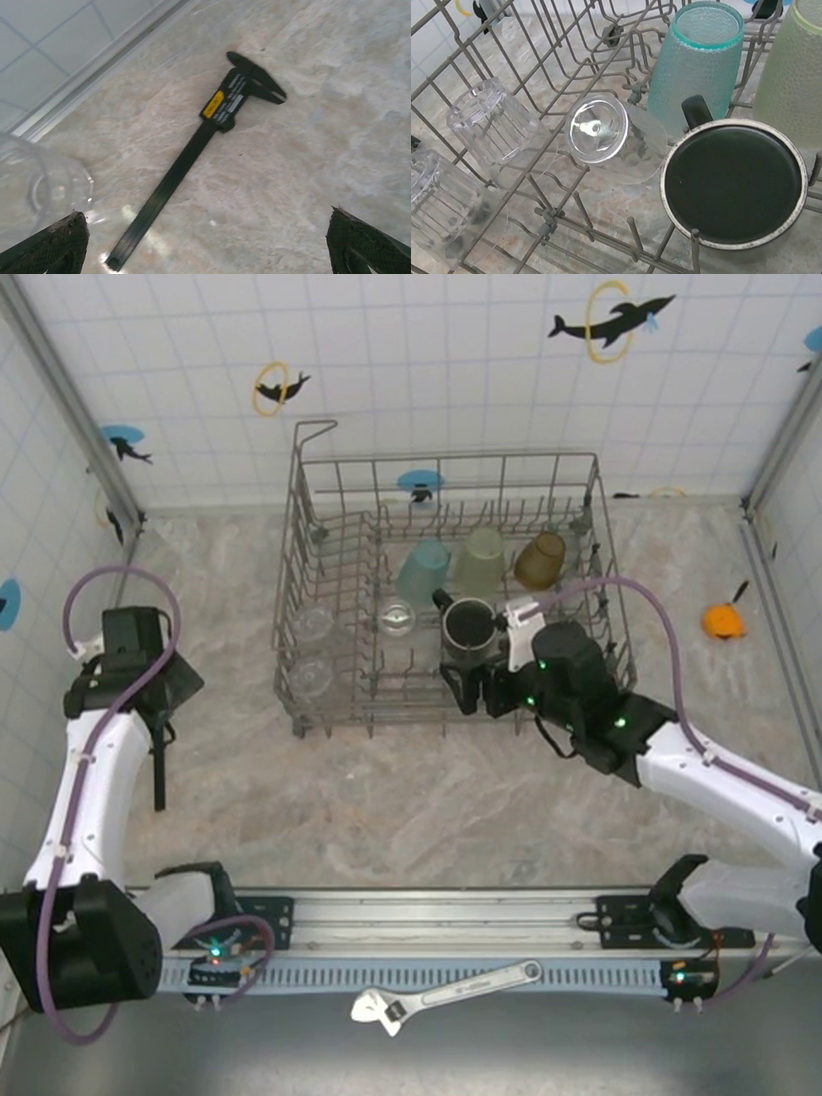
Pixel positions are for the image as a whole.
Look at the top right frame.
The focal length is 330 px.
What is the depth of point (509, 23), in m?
0.712
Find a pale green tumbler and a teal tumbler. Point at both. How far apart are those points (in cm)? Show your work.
Pale green tumbler: at (812, 61), depth ≈ 20.9 cm
Teal tumbler: at (698, 53), depth ≈ 24.1 cm
Offset across the image ≈ 6.4 cm
Depth offset = 24.1 - 20.9 = 3.2 cm
Distance = √(offset across the image² + depth offset²) = √(6.4² + 3.2²) = 7.2 cm
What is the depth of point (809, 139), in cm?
26.4
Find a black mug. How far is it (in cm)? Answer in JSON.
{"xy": [733, 184], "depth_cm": 19.0}
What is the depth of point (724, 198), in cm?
18.9
